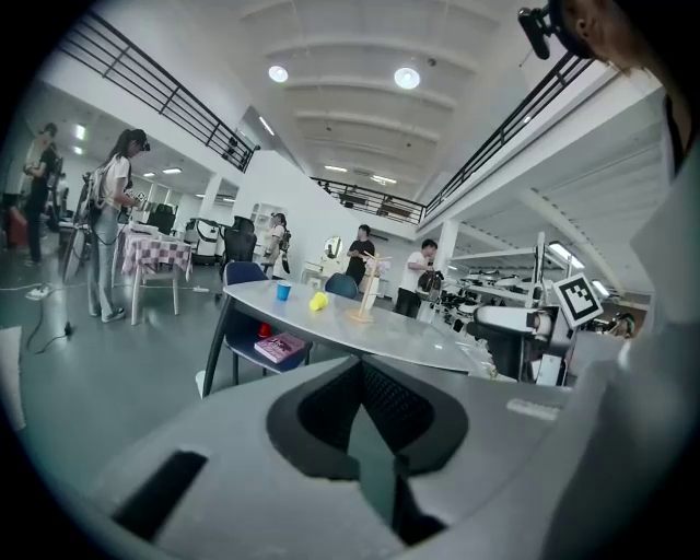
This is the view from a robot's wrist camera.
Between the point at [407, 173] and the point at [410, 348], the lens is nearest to the point at [410, 348].
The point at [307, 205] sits 3.9 metres from the camera.
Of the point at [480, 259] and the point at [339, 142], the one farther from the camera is the point at [339, 142].
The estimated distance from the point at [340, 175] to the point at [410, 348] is 6.9 metres.
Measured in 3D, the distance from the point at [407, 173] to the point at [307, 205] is 4.2 metres.
